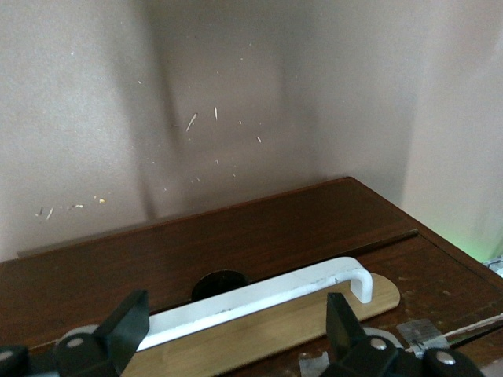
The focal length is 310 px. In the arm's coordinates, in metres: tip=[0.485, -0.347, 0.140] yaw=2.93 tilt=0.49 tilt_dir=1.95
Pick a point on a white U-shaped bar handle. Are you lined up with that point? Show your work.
White U-shaped bar handle: pixel (174, 323)
Where the gripper would land: (197, 188)
Error right in the picture ≈ -0.031 m
Error up in the picture ≈ 0.013 m (measured parallel to the ground, though from here the point appears below the landing spot)
Picture right, in the arm's axes = (cos(yaw), sin(yaw)) = (cos(2.93), sin(2.93)) = (-0.978, 0.210)
Picture up, in the arm's axes = (-sin(yaw), cos(yaw)) = (-0.210, -0.978)
Move = error right × picture right + error up × picture up = -0.031 × (-0.978, 0.210) + 0.013 × (-0.210, -0.978) = (0.028, -0.019) m
Target = tip + move = (0.485, -0.347) + (0.028, -0.019) = (0.513, -0.366) m
Distance to move = √(0.028² + (-0.019)²) = 0.034 m
Lined up (within 0.02 m)? 0.034 ≥ 0.02, so no
